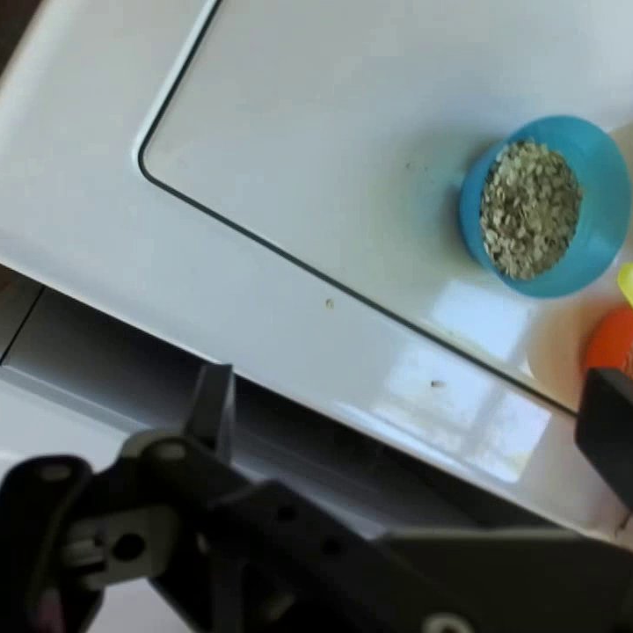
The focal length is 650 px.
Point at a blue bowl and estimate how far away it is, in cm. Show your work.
Location: (604, 202)
Edge pixels: (475, 260), (623, 159)
Span in the image = √((623 − 475)² + (260 − 159)²) = 179 px
True span ≈ 12.6 cm
Distance = focal length × true span / span in the image = 650 × 12.6 / 179 = 45.8 cm
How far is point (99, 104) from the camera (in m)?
0.38
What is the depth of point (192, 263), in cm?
40.6
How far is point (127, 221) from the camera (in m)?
0.39
